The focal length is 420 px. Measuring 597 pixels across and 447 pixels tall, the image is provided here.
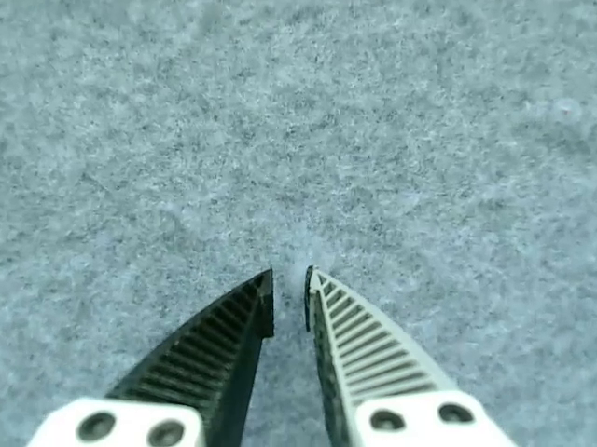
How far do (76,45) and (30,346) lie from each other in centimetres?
9.9

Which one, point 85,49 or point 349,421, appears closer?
point 349,421

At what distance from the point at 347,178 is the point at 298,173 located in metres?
0.015

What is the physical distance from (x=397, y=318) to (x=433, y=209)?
3.5cm

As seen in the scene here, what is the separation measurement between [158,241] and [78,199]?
0.029m

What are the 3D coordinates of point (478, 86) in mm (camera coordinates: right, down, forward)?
(57, -44, 133)

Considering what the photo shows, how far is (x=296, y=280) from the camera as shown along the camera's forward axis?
0.428 ft

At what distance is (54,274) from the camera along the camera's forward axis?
134 mm

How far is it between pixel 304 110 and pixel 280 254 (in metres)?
0.047

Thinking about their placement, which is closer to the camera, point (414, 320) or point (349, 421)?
point (349, 421)

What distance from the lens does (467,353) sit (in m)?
0.126

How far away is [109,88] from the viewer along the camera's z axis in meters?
0.138

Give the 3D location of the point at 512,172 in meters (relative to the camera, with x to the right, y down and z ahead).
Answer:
(0.066, -0.016, 0.130)

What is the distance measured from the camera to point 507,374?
0.125 m

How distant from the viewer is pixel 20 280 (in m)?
0.134

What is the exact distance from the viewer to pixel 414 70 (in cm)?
13.4

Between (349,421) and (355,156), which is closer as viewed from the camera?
(349,421)

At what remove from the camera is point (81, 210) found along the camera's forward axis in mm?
135

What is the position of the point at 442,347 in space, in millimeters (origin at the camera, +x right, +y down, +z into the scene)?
(43, 37, 127)

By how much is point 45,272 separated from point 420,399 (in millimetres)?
118

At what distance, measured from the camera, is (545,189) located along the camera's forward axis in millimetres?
129
